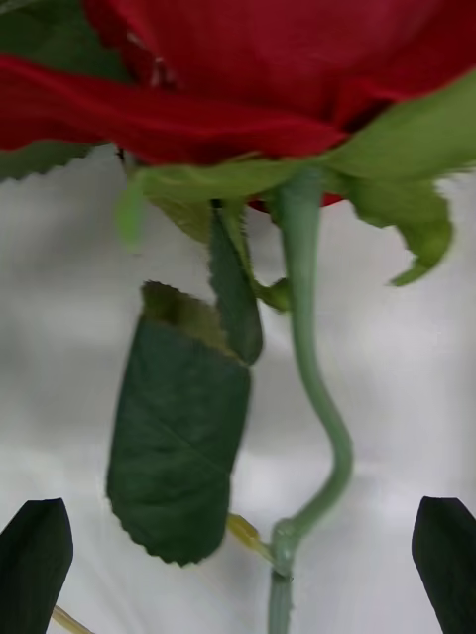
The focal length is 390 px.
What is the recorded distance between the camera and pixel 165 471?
0.064m

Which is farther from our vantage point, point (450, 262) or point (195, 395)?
point (450, 262)

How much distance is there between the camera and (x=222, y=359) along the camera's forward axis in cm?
6.5

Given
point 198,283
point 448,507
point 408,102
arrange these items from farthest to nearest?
1. point 198,283
2. point 448,507
3. point 408,102

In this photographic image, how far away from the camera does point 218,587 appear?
13.4cm

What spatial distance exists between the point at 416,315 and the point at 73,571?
0.143 metres

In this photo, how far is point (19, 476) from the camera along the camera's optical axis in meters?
0.129

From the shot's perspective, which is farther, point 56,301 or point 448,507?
point 56,301

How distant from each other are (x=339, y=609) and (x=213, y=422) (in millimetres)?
114

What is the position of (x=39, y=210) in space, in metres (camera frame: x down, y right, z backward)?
(-0.030, -0.054, -0.108)

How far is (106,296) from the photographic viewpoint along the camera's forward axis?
0.370ft

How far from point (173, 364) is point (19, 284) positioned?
0.075 m

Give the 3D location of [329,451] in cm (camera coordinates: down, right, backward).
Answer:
(4.1, 3.0, -11.9)

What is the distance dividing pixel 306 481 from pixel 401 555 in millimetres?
41

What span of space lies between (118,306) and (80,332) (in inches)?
0.57

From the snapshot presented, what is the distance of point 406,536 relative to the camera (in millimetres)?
124

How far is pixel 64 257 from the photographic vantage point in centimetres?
11.1

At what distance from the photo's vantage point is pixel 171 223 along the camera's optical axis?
0.351ft

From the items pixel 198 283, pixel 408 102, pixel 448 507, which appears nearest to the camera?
pixel 408 102

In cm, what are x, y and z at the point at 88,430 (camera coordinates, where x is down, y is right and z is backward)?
(3.6, -4.6, -12.3)

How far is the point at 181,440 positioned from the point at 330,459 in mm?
72

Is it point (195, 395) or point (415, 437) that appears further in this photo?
point (415, 437)

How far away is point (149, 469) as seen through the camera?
2.50 inches
